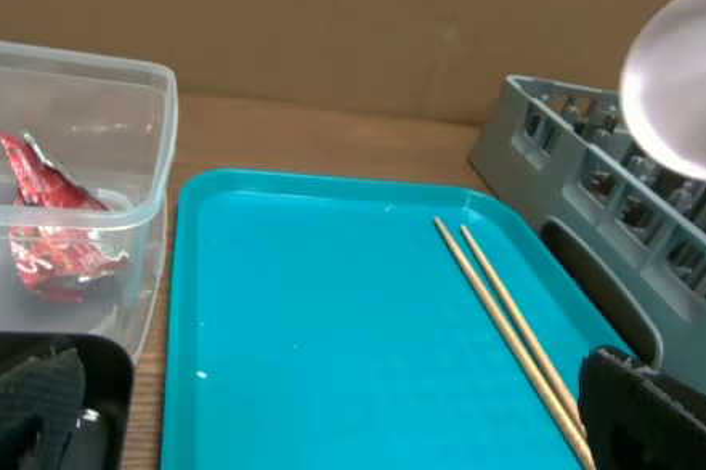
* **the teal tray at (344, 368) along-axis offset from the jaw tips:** 157 mm
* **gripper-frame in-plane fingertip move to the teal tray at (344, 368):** right 7 mm, down 161 mm
